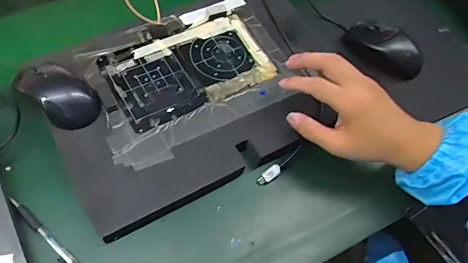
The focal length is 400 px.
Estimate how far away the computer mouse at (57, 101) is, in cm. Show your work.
Endpoints: (29, 67), (91, 124)
Physical size ≈ 10.2 cm
Size in the image = √((91 − 29)² + (124 − 67)²) = 84 px
Depth = focal length × physical size ÷ size in the image = 400 × 10.2 ÷ 84 = 48.6 cm
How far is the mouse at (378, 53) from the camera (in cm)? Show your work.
Endpoints: (347, 29), (421, 71)
Physical size ≈ 12.3 cm
Size in the image = √((421 − 347)² + (71 − 29)²) = 85 px
Depth = focal length × physical size ÷ size in the image = 400 × 12.3 ÷ 85 = 57.9 cm
